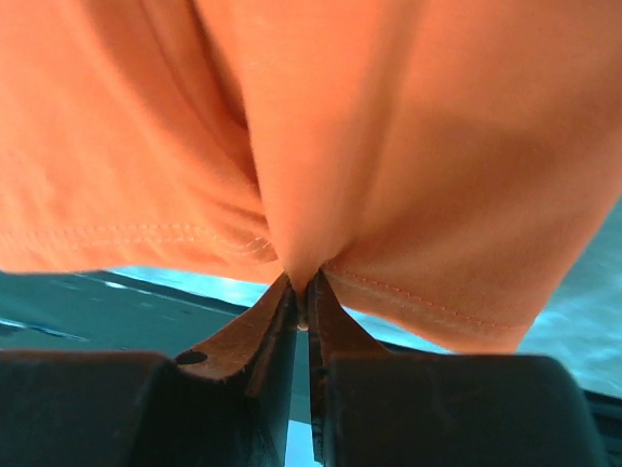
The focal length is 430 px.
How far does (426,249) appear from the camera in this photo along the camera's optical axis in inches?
4.65

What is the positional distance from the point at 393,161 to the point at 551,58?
1.55 inches

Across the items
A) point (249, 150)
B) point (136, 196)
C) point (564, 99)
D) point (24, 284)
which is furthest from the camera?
point (24, 284)

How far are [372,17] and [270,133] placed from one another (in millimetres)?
35

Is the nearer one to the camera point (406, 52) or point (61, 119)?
point (406, 52)

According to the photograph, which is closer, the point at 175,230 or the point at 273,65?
the point at 273,65

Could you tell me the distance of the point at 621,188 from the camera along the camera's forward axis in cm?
9.6

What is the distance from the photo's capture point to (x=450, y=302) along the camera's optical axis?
126mm

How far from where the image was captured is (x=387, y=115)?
97 mm

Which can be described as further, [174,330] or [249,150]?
[174,330]

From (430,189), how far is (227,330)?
0.197ft

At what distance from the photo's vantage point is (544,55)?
0.080m

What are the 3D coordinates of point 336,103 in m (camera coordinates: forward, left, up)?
(0.094, -0.006, 0.029)

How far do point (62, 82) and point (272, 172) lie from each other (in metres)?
0.060

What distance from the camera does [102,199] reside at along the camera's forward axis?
138 mm

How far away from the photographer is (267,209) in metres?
0.117

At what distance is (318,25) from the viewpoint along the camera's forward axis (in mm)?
83

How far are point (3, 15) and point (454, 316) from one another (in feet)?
0.463

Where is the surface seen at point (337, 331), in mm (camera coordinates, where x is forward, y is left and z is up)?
(91, -6, -21)

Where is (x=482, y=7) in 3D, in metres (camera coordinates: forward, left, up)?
(0.076, -0.032, 0.042)

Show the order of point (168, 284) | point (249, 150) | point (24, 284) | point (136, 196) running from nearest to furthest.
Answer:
point (249, 150)
point (136, 196)
point (168, 284)
point (24, 284)

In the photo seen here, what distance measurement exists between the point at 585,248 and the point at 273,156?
0.301 ft

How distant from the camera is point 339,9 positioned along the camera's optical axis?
8.0cm
